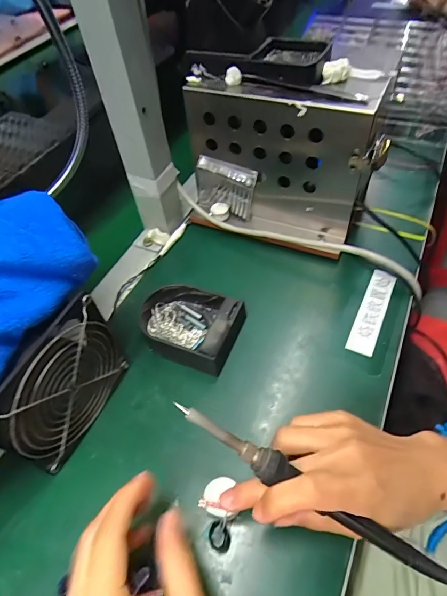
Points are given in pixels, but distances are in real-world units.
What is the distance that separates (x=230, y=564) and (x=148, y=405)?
5.71 inches

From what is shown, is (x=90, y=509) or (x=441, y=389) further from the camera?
(x=441, y=389)

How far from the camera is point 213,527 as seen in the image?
0.891 feet

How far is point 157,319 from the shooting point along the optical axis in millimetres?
404

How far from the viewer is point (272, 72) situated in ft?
1.228

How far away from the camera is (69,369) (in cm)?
29.9

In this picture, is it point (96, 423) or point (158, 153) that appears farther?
point (158, 153)

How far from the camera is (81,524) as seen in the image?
30.8cm

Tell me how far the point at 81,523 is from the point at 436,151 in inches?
26.58

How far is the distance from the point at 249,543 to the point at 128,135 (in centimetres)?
39.3

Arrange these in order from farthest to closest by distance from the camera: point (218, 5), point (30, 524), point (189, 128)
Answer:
point (189, 128) → point (218, 5) → point (30, 524)

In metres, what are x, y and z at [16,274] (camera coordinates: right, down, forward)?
(-0.140, -0.016, 0.256)

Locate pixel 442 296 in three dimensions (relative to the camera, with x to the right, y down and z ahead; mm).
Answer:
(753, -5, 1304)

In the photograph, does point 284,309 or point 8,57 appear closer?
point 284,309

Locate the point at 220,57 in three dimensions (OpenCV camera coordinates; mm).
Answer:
(-4, -253, 399)

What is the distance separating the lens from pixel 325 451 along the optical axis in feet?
0.879

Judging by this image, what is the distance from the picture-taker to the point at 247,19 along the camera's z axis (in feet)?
1.208

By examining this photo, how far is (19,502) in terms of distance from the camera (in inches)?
12.31

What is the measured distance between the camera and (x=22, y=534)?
29.9cm

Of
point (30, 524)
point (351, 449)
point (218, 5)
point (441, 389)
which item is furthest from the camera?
point (441, 389)

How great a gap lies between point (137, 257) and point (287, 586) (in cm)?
36.3

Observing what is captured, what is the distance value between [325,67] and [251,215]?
0.179 meters

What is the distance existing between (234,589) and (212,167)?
40.7 centimetres
